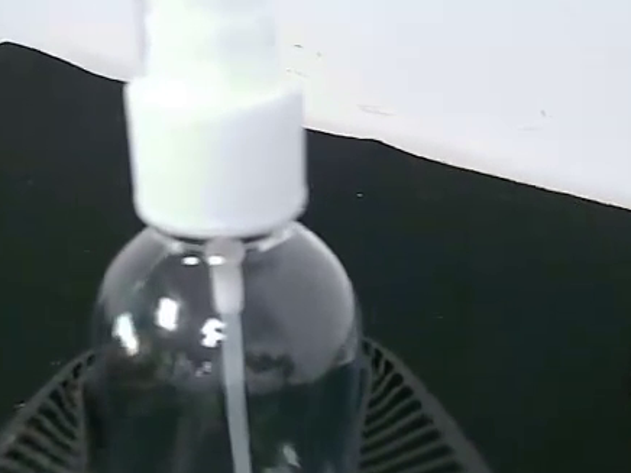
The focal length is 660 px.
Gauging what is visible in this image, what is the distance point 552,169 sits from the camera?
1.056 feet

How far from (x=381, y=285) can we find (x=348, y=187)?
6.4 centimetres

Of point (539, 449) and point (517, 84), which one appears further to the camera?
point (517, 84)

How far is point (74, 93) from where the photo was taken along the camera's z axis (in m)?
0.342

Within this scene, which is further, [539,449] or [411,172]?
[411,172]

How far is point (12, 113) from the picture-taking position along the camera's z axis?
32.0 centimetres

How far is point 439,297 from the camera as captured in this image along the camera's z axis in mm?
232

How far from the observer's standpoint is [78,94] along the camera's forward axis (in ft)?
1.117

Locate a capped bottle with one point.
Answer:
(223, 343)

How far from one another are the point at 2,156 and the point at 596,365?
25.3 centimetres

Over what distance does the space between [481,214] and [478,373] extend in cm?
8.9

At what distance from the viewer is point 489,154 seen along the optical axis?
331 mm

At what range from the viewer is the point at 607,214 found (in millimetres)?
279

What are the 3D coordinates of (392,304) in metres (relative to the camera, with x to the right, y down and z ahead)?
(0.026, 0.023, 0.227)

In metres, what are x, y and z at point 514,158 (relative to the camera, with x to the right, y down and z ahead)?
(0.094, -0.037, 0.326)

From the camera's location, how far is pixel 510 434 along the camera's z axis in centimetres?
18.5
